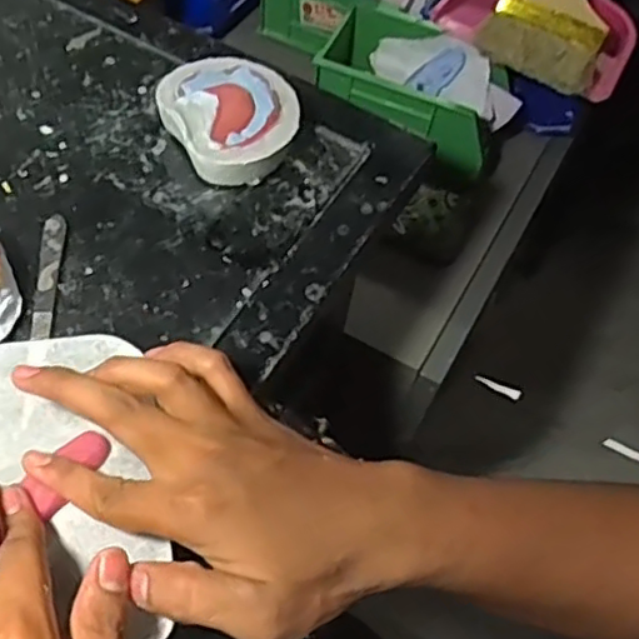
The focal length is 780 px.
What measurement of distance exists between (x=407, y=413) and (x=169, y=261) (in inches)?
11.78

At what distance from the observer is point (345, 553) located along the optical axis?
0.347m

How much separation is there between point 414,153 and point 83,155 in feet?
0.707

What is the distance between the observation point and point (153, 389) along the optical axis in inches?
13.89

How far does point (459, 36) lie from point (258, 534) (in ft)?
1.681

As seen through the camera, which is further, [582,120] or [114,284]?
[582,120]

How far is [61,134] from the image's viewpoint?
19.61 inches

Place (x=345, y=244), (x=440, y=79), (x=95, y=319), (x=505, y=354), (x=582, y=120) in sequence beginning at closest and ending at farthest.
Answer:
(x=95, y=319)
(x=345, y=244)
(x=440, y=79)
(x=505, y=354)
(x=582, y=120)

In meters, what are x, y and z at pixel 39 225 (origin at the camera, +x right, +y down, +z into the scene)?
(-0.167, -0.056, 0.456)

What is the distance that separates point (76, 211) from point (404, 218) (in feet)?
1.033

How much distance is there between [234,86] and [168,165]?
65 millimetres

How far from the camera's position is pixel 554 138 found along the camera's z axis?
2.471 feet

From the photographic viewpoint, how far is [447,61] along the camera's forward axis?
721mm

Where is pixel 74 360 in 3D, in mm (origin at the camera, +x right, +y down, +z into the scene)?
(-131, 22, 411)

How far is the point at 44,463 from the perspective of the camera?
36.2 centimetres

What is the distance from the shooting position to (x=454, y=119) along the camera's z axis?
2.196 feet

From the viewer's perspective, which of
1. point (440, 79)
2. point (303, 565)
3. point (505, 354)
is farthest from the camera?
point (505, 354)

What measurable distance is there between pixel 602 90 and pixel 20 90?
454mm

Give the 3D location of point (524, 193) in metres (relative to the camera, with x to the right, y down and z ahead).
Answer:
(0.182, -0.113, 0.718)

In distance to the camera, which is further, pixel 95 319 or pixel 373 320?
pixel 373 320

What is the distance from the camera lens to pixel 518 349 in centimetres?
121.9

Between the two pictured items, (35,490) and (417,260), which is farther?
(417,260)

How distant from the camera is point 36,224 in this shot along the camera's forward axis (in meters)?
0.457
